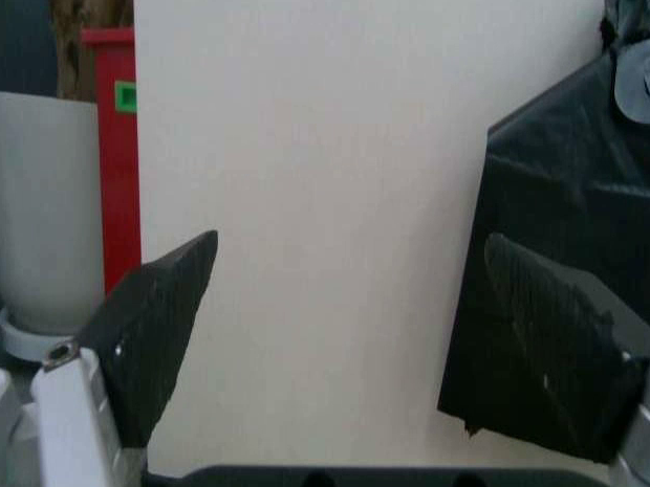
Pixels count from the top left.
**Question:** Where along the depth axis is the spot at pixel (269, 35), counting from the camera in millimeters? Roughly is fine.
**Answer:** 405 millimetres

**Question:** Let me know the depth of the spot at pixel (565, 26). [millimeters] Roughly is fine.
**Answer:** 364 millimetres

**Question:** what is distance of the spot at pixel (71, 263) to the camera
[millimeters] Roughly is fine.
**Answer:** 564 millimetres

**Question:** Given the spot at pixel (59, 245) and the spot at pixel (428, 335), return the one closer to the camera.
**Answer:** the spot at pixel (428, 335)

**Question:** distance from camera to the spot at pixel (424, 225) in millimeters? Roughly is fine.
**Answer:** 405 millimetres

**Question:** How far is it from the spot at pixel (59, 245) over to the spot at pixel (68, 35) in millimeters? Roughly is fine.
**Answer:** 357 millimetres

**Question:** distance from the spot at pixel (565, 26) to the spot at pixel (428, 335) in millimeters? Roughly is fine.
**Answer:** 299 millimetres

